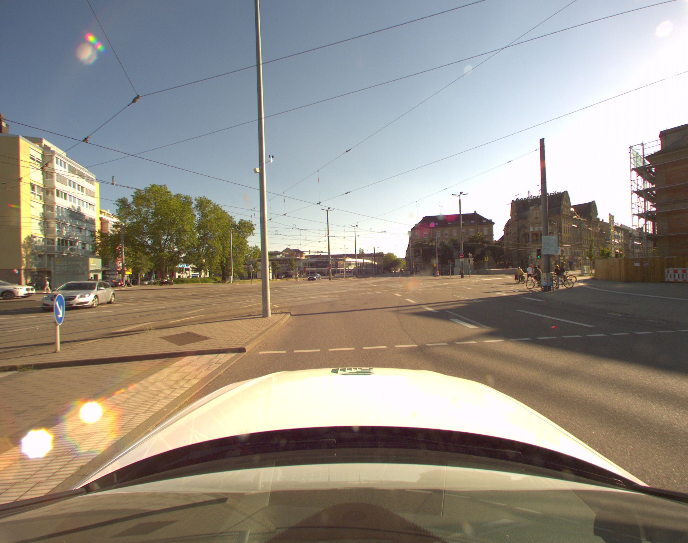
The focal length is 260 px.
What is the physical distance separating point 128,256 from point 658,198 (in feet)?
234

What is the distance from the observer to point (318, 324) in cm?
771

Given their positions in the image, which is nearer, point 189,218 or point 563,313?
point 563,313

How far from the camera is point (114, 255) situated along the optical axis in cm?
4501

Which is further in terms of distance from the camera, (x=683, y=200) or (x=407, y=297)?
(x=683, y=200)

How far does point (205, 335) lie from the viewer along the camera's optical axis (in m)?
6.04

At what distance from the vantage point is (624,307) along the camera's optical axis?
1021 cm

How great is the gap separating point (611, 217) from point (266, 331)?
122ft

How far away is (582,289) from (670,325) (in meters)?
11.8

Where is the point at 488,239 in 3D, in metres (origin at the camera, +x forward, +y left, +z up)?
(73.04, -39.56, 8.46)

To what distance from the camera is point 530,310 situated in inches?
403

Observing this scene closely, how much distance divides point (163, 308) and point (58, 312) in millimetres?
8477

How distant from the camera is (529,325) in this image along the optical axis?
24.0 feet

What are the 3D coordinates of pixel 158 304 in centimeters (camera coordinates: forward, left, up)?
(1524, 1129, -200)

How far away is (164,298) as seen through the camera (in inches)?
781

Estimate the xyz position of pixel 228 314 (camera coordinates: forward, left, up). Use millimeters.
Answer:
(9949, 4633, -1708)

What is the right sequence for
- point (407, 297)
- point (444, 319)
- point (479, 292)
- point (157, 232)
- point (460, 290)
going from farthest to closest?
point (157, 232) → point (460, 290) → point (479, 292) → point (407, 297) → point (444, 319)

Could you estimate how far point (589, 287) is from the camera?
1809 cm

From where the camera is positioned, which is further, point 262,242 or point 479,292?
point 479,292

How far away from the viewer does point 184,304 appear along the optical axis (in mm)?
14309

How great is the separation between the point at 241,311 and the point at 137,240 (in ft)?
176

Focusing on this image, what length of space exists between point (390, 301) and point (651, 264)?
23.1 m

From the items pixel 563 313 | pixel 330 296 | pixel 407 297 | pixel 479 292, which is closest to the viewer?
pixel 563 313
